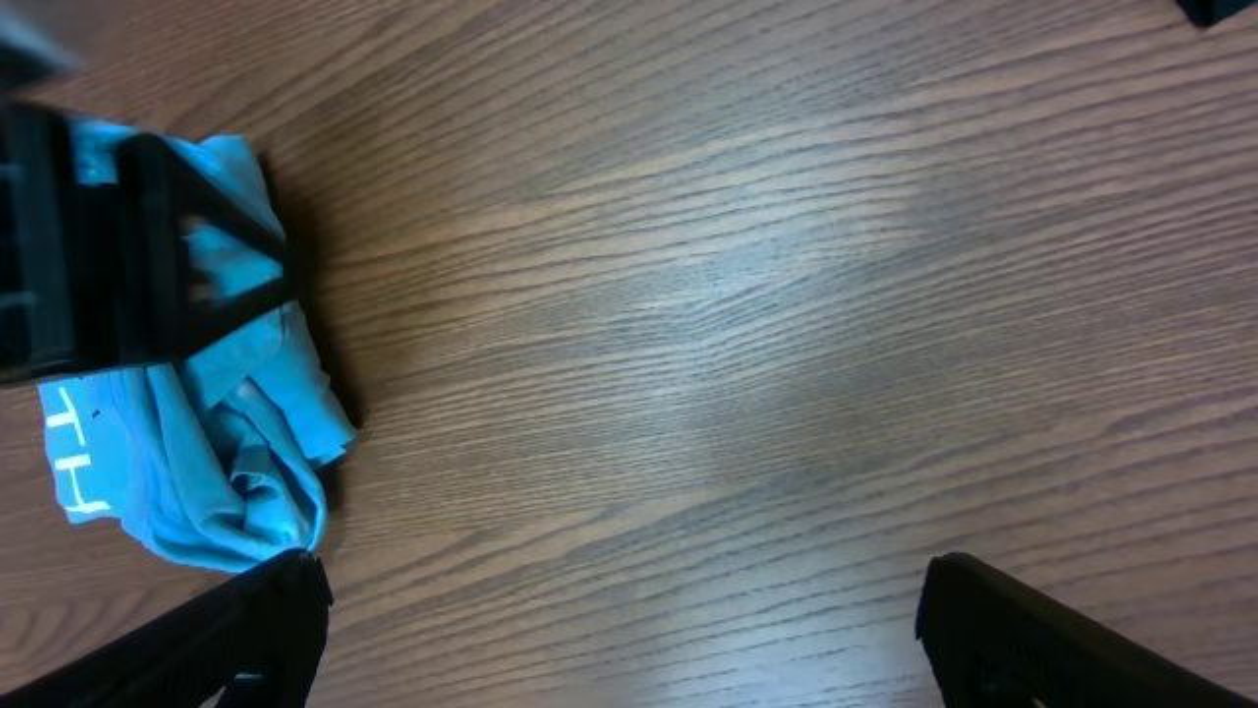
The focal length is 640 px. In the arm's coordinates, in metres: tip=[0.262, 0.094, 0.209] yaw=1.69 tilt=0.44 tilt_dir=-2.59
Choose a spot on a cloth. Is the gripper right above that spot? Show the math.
Cloth: pixel (189, 443)
Going straight down, the gripper lands at: (713, 410)
Offset right in the picture ≈ -0.245 m
Offset up in the picture ≈ -0.018 m
Picture right, in the arm's axes = (cos(yaw), sin(yaw)) = (cos(1.69), sin(1.69)) = (-0.119, 0.993)
Picture up, in the arm's axes = (-sin(yaw), cos(yaw)) = (-0.993, -0.119)
Move = offset right × picture right + offset up × picture up = -0.245 × (-0.119, 0.993) + (-0.018) × (-0.993, -0.119) = (0.047, -0.241) m
Goal = tip + move = (0.262, 0.094) + (0.047, -0.241) = (0.309, -0.147) m
Length of the move = √(0.047² + (-0.241)²) = 0.246 m
Lined up (within 0.02 m)? 0.246 ≥ 0.02, so no
